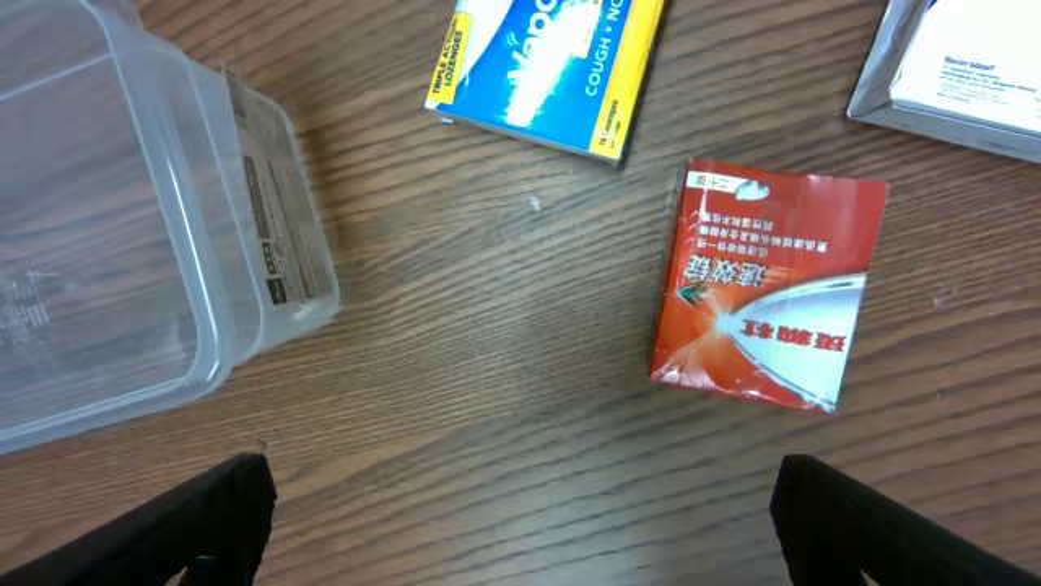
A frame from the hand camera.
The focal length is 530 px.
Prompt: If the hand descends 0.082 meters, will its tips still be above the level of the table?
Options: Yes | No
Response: Yes

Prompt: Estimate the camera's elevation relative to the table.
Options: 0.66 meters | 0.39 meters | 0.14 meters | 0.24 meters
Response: 0.24 meters

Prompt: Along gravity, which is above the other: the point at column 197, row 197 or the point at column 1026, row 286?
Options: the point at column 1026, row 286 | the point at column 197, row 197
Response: the point at column 197, row 197

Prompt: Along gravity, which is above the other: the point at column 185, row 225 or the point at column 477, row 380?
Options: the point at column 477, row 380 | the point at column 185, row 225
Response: the point at column 185, row 225

